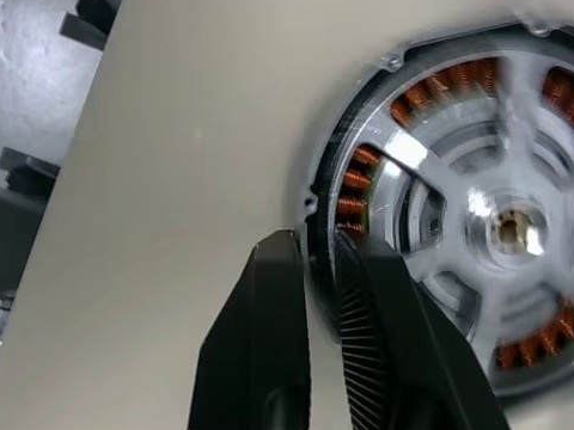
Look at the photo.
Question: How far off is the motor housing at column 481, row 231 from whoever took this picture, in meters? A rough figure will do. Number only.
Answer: 0.10

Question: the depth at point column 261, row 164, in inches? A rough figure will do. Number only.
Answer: 5

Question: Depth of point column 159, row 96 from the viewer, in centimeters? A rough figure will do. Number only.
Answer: 13

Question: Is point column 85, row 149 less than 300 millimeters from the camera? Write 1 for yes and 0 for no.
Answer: 1

